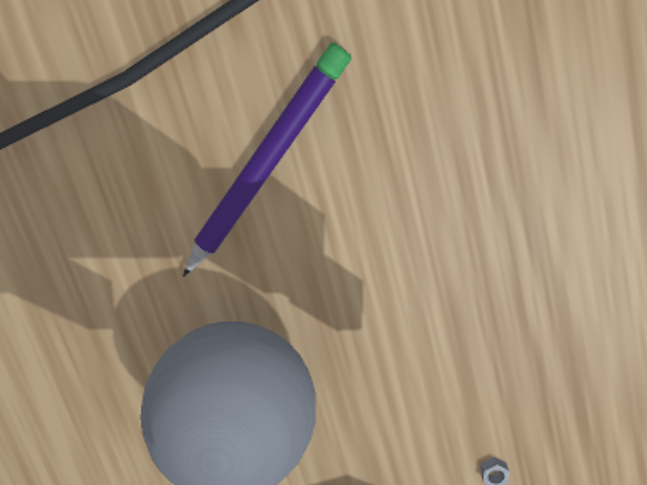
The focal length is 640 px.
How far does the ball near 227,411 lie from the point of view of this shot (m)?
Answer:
0.186
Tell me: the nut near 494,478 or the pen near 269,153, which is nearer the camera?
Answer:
pen
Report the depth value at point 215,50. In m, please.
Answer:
0.203
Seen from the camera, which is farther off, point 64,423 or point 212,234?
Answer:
point 64,423
